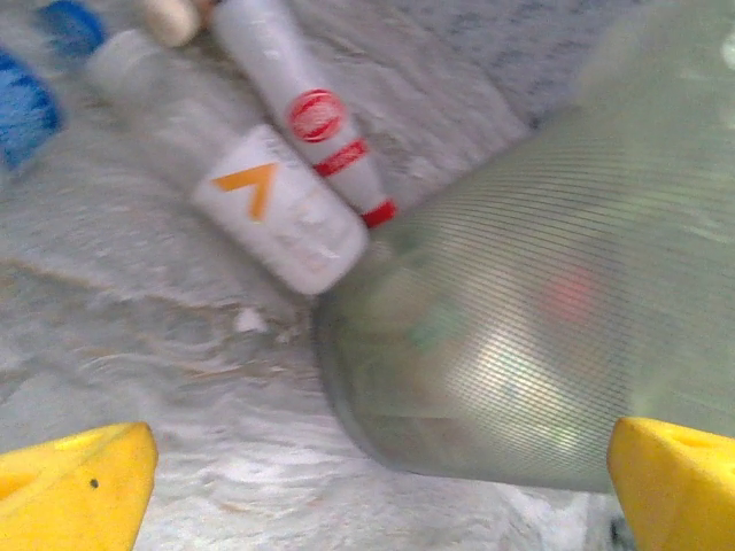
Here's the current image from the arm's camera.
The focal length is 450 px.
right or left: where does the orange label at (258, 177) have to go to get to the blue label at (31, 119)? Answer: left
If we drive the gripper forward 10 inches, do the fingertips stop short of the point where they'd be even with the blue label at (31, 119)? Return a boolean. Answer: false
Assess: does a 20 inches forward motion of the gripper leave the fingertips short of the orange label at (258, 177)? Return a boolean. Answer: false
